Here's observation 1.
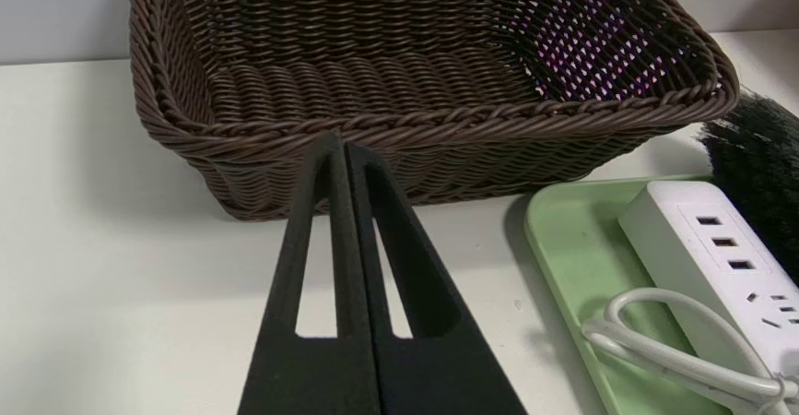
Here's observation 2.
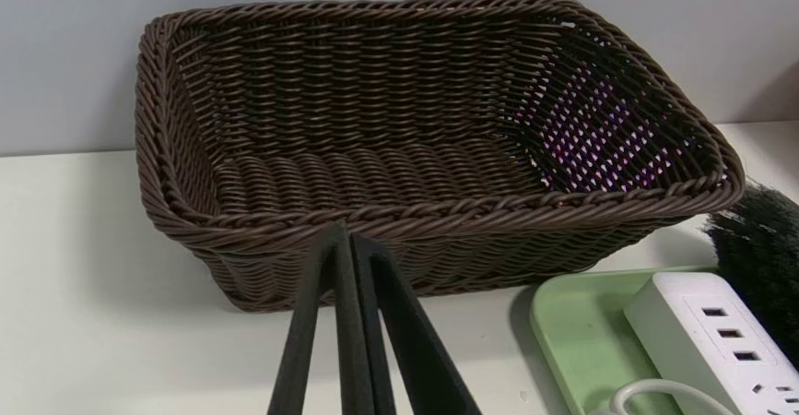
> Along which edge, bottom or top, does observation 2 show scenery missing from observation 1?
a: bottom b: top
b
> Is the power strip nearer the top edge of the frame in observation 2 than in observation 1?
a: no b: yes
a
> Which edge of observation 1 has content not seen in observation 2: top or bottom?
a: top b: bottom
b
